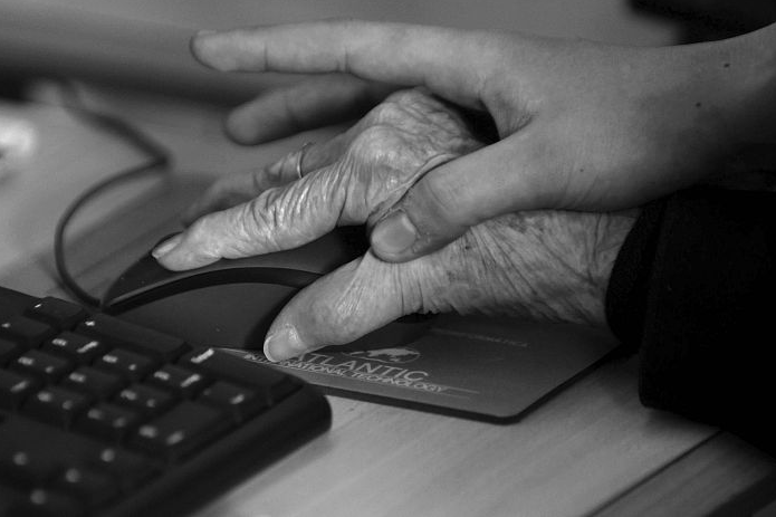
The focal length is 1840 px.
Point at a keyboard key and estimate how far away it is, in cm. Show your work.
Pixel: (242, 373)
Edge pixels: (184, 355), (295, 390)
Span in the image = √((295 - 184)² + (390 - 355)²) = 116 px
Actual span ≈ 3.5 cm
Depth = focal length · actual span / span in the image = 1840 · 3.5 / 116 = 55.5 cm
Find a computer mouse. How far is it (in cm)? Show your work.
Pixel: (242, 295)
Edge pixels: (104, 299), (428, 317)
Span in the image = √((428 - 104)² + (317 - 299)²) = 324 px
Actual span ≈ 10.8 cm
Depth = focal length · actual span / span in the image = 1840 · 10.8 / 324 = 61.3 cm
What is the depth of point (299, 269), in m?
0.617
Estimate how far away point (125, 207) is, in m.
0.734
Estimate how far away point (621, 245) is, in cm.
60.4
